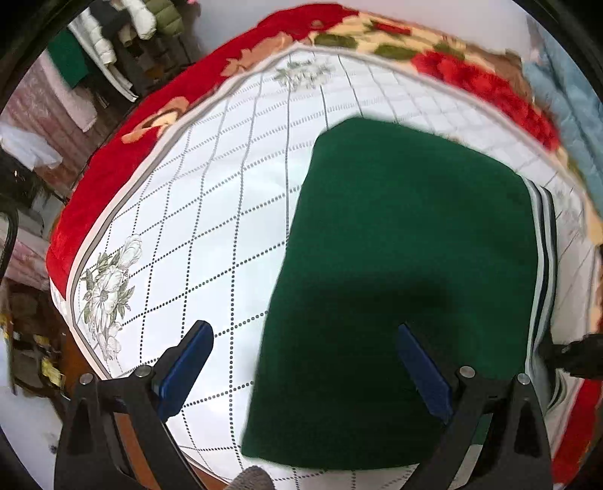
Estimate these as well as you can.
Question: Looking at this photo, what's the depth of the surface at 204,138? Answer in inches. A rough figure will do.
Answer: I'd estimate 11 in.

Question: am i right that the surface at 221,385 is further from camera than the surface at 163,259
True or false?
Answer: false

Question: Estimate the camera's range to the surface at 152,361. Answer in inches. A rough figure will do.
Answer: The surface at 152,361 sits about 7 in away.

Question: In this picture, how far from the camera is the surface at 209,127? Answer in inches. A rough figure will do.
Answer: Maybe 12 in.

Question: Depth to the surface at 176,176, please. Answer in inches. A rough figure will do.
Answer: Close to 10 in.

